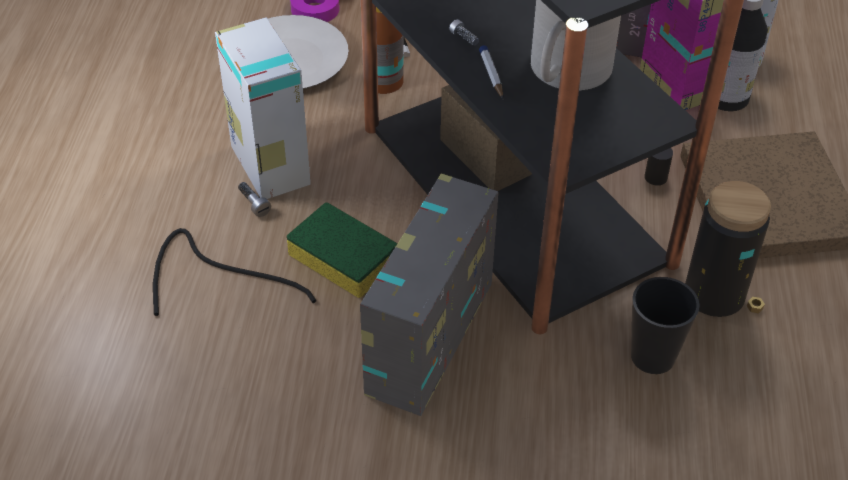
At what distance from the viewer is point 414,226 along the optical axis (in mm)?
1261

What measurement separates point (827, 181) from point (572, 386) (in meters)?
0.436

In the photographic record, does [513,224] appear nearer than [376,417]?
No

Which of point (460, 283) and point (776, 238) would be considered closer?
point (460, 283)

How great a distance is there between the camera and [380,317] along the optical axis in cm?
119.3

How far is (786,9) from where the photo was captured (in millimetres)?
1761

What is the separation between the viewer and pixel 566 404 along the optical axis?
4.254ft

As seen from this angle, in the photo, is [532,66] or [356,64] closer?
[532,66]

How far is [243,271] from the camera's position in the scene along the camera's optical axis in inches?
55.53

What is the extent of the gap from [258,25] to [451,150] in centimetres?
28.5

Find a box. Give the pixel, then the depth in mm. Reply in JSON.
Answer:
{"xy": [788, 186], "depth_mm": 1486}

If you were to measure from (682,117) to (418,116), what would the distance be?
0.408 metres

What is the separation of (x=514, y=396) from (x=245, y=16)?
0.733 m

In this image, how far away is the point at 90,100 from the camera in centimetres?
161.5

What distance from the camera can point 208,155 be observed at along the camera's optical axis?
1.547 meters

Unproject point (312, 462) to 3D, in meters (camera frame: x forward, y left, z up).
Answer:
(1.246, 0.112, -0.223)

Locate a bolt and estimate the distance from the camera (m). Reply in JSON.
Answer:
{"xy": [256, 202], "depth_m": 1.462}

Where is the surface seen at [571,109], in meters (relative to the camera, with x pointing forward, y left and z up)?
(1.121, -0.133, 0.118)

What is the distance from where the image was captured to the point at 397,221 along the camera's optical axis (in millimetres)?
1473
